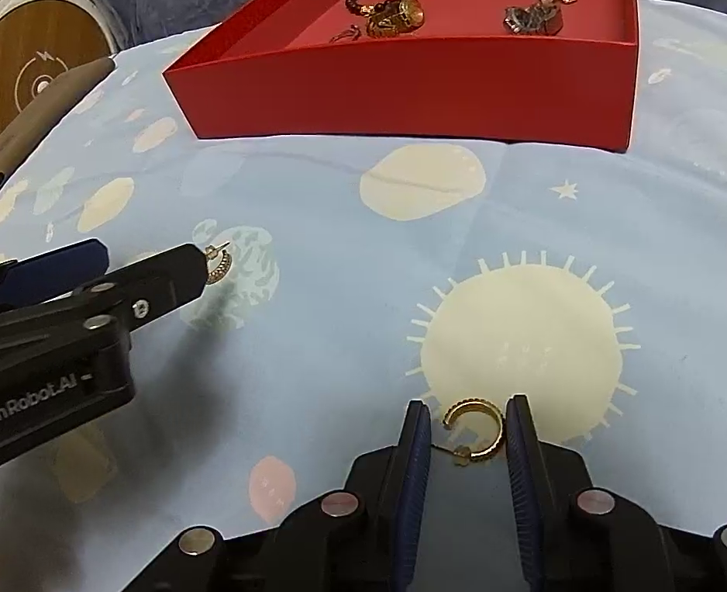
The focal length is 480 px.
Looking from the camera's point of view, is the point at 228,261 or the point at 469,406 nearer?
the point at 469,406

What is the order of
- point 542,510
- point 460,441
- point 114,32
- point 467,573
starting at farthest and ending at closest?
point 114,32, point 460,441, point 467,573, point 542,510

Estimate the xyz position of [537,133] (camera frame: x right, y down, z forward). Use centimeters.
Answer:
(6.9, -6.7, 17.6)

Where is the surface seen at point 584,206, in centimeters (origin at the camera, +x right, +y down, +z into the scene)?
(7.8, -3.2, 15.6)

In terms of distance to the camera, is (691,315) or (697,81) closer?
(691,315)

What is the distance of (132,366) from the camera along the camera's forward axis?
7.00 inches

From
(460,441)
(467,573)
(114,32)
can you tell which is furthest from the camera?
(114,32)

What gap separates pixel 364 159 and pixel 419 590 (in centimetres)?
16.9

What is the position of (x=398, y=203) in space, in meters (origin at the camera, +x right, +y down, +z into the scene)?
(0.013, -0.036, 0.183)

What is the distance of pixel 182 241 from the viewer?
0.21 meters

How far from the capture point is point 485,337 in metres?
0.14

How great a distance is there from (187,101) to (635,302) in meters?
0.24

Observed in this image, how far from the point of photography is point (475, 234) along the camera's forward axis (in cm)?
16.3

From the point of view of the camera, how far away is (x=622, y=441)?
10.9 centimetres

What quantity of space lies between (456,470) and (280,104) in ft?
0.60

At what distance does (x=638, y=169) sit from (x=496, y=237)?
6.5 centimetres

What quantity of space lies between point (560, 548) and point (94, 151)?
0.38m

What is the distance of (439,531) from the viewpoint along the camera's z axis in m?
0.11

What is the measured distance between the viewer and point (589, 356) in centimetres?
12.5

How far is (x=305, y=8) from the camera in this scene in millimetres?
321

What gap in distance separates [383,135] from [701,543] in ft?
0.66

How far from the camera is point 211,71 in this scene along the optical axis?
0.711ft
